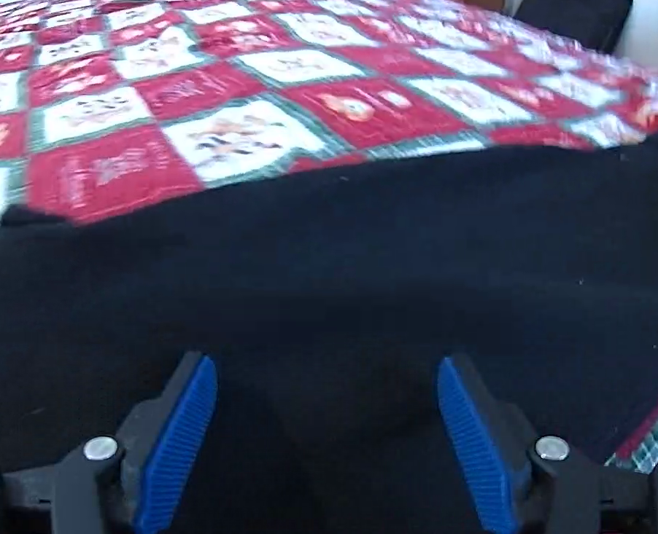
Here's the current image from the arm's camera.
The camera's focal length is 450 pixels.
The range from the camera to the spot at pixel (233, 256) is 0.145m.
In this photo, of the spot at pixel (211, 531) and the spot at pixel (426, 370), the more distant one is the spot at pixel (426, 370).
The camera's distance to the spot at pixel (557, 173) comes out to 0.219m.
